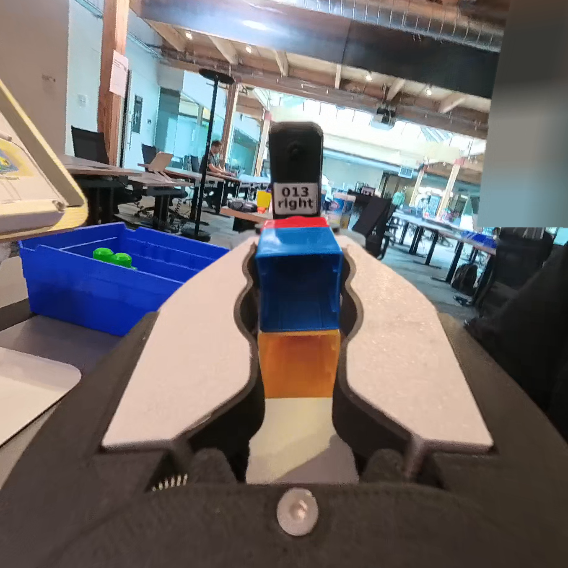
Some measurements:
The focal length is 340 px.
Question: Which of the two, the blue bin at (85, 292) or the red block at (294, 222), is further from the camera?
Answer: the blue bin

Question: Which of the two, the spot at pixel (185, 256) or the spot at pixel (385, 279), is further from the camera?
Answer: the spot at pixel (185, 256)

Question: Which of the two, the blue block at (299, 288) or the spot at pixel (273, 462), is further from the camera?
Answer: the spot at pixel (273, 462)

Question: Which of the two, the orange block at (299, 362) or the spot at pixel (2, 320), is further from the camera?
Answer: the spot at pixel (2, 320)

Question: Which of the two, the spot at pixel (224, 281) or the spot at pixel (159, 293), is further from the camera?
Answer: the spot at pixel (159, 293)

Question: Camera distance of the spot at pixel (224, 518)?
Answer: approximately 0.050 metres

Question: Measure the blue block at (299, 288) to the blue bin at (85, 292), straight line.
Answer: approximately 0.402 metres

